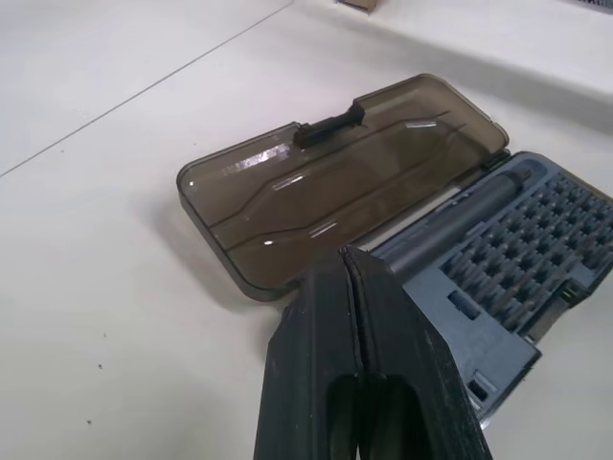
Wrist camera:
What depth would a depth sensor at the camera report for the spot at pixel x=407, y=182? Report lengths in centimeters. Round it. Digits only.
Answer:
22
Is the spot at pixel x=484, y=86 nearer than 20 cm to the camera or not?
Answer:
nope
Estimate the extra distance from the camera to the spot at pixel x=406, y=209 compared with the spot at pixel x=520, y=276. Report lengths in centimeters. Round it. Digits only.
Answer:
3
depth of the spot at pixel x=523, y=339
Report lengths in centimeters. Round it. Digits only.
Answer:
16
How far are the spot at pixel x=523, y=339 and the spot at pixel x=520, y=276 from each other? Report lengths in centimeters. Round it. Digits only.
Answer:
3
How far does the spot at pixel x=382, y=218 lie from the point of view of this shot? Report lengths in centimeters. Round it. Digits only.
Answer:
20
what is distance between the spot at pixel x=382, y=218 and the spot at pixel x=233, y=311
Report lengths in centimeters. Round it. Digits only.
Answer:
9
